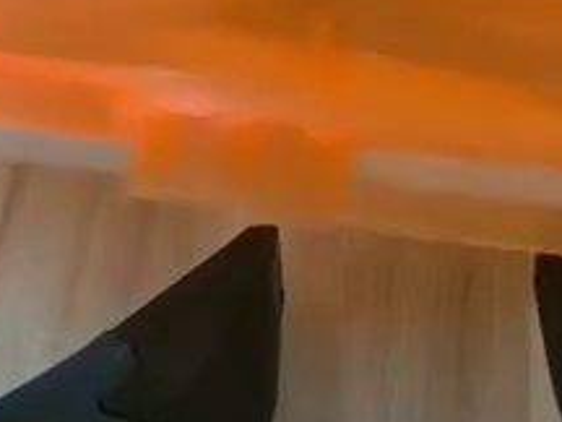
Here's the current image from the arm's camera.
Tell me whether pixel (261, 282) is closer to the camera than pixel (9, 277).
yep

Let me know the depth of pixel (235, 350).
~7.9 cm

Depth estimate for pixel (414, 321), please.
~12.1 cm

Estimate the distance between the camera and pixel (40, 407).
~6.4 cm

what is distance between pixel (266, 269) and pixel (235, 350)
~1.6 cm

